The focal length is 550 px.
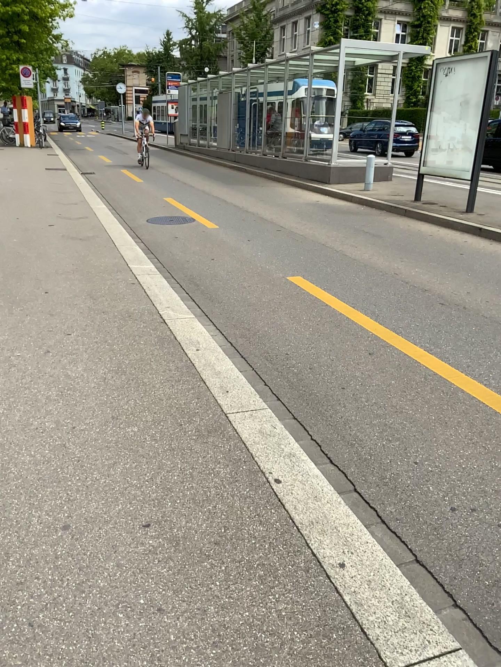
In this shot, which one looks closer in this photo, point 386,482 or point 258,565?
point 258,565

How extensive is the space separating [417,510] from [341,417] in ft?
2.63

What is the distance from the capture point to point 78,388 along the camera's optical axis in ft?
9.77

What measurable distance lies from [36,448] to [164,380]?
88 cm

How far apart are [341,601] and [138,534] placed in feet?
2.40

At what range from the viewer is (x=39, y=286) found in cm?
463

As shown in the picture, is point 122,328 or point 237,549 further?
point 122,328

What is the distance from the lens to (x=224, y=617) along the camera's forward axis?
1.65 meters

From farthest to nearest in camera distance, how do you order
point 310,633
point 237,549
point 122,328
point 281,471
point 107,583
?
1. point 122,328
2. point 281,471
3. point 237,549
4. point 107,583
5. point 310,633

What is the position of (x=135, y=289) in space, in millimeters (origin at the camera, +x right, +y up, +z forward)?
(-998, 365, 4777)

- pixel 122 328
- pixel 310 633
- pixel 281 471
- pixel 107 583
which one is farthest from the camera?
pixel 122 328

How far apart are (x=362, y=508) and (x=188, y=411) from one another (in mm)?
993

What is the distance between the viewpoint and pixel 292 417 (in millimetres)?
3035

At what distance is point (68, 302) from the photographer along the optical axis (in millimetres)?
4324

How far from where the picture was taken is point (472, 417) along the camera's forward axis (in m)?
3.01

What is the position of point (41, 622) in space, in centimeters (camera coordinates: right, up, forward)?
(-61, -84, 161)

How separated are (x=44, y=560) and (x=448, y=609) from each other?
1.35 m

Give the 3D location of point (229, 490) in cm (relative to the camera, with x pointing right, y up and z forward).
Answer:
(-9, -64, 224)

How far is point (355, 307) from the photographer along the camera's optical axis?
4.77m

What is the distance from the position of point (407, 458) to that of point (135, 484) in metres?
1.28

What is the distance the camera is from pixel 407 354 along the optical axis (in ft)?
12.5

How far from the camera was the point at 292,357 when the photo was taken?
3.79 metres

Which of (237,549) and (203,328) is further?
(203,328)
